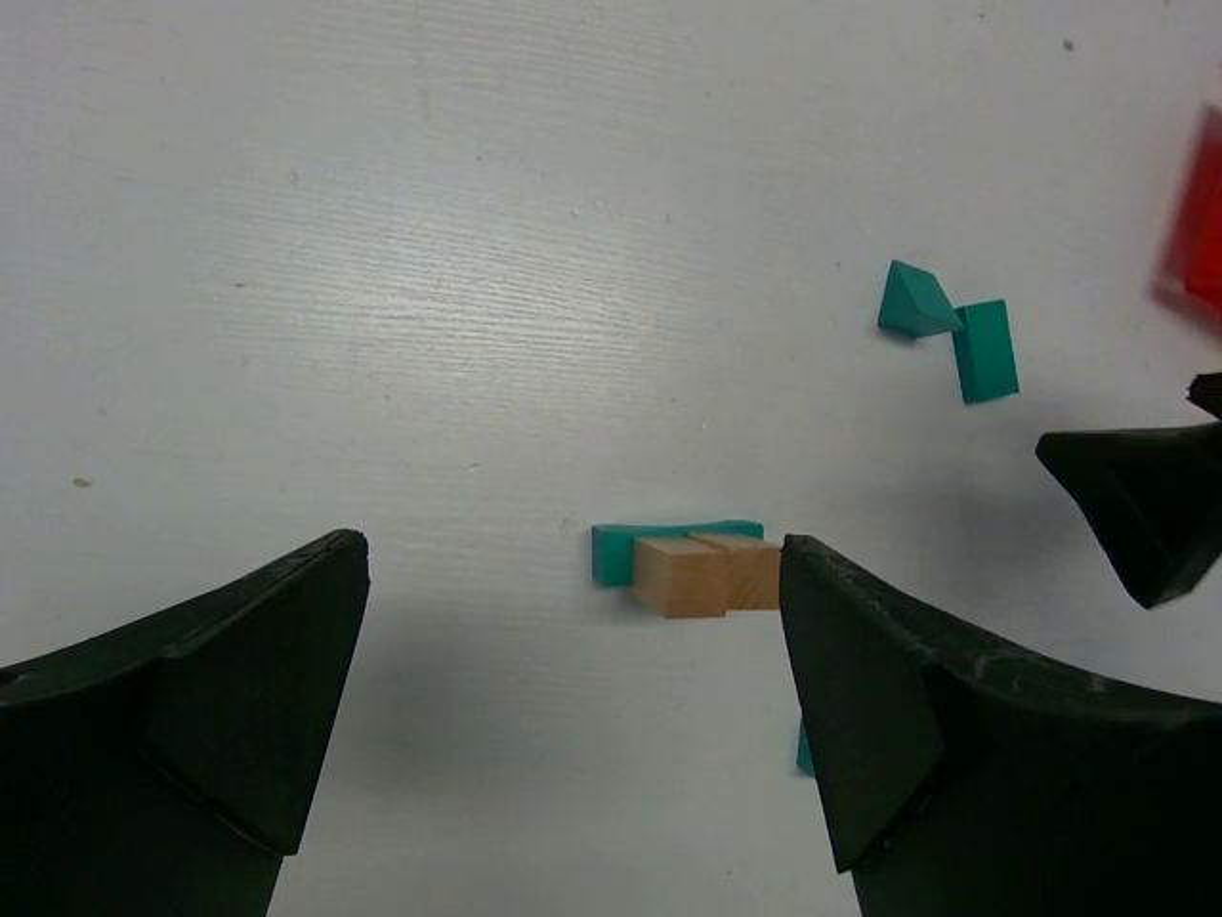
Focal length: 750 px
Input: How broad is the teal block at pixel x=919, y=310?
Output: 34 mm
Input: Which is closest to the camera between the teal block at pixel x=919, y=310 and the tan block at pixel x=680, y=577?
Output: The tan block
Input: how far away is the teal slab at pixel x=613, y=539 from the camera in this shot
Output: 327 mm
